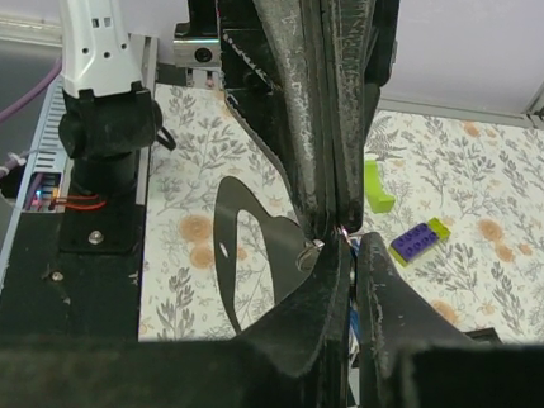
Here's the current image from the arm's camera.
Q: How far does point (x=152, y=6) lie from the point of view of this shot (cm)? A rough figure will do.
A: 83cm
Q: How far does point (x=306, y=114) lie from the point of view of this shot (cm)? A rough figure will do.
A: 13cm
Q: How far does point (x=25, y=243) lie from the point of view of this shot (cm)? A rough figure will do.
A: 59cm
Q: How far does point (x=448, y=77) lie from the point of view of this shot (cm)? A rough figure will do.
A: 96cm
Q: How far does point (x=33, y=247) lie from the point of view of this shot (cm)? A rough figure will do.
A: 59cm
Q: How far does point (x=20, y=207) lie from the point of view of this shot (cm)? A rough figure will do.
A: 62cm
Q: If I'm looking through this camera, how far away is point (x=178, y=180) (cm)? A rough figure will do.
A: 69cm
